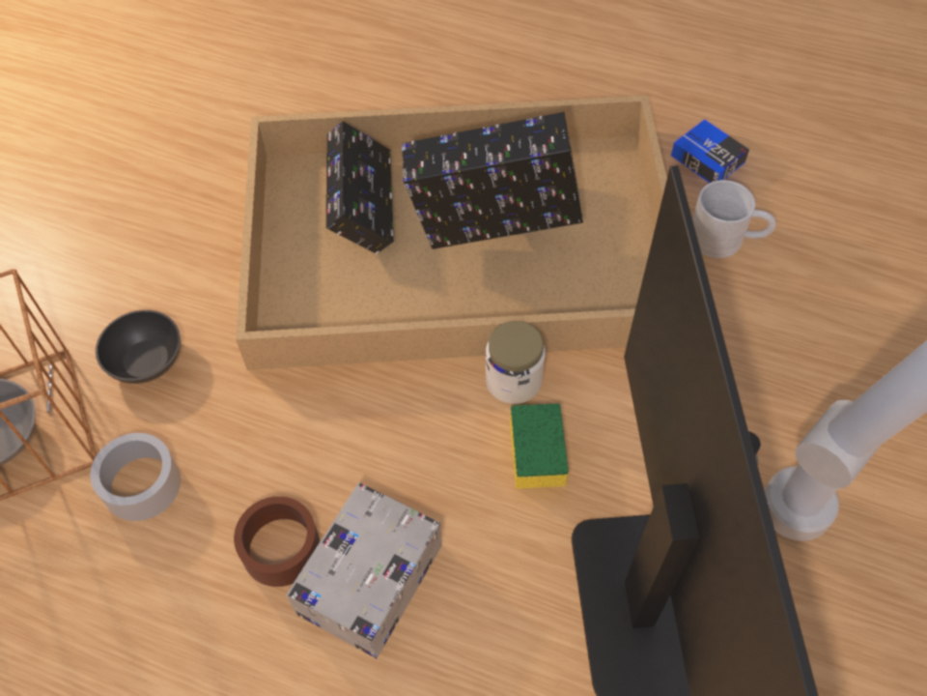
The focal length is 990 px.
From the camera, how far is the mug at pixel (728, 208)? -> That's 1.44 m.
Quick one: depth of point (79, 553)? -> Maybe 1.19 m.
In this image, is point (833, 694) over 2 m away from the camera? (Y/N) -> N
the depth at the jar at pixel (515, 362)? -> About 1.22 m from the camera.
